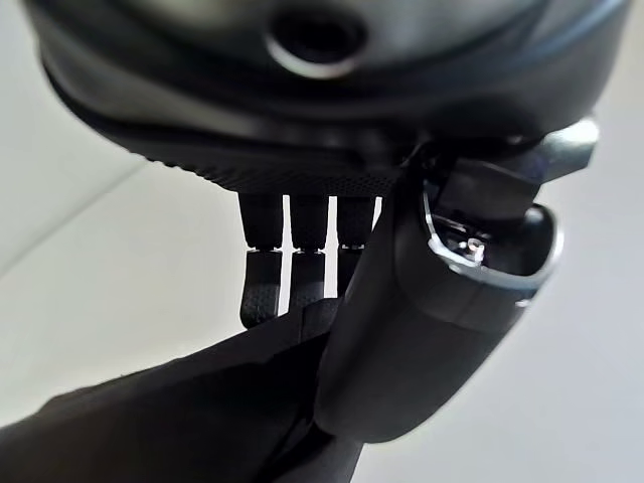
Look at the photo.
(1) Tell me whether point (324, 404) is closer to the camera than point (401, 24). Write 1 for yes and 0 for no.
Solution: 0
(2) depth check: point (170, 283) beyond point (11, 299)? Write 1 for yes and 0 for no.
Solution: 0
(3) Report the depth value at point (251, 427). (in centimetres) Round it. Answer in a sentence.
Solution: I'd estimate 7 cm.
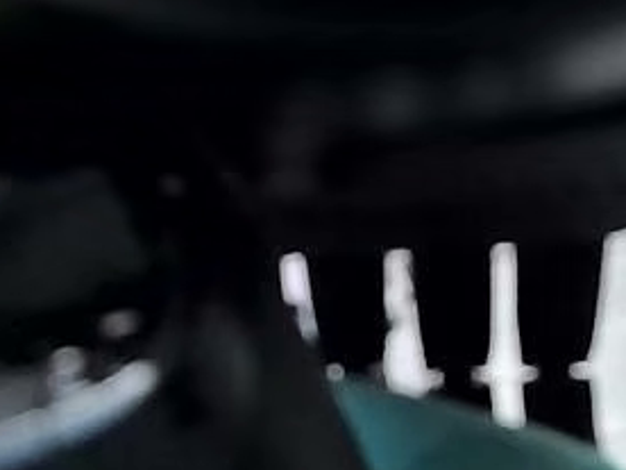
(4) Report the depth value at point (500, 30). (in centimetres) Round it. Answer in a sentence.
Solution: I'd estimate 6 cm.
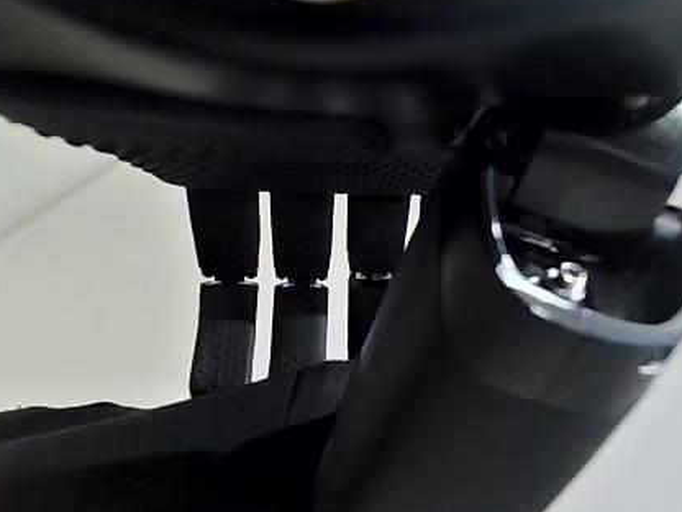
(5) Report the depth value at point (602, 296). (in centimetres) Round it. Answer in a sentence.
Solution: I'd estimate 6 cm.
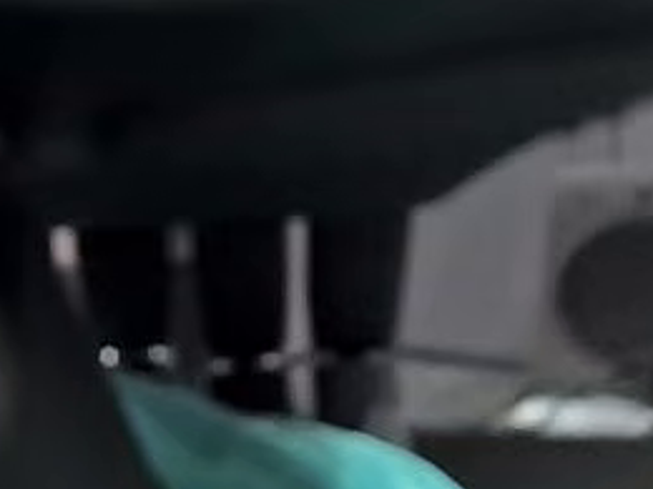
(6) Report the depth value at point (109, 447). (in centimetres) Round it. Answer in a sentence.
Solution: I'd estimate 8 cm.
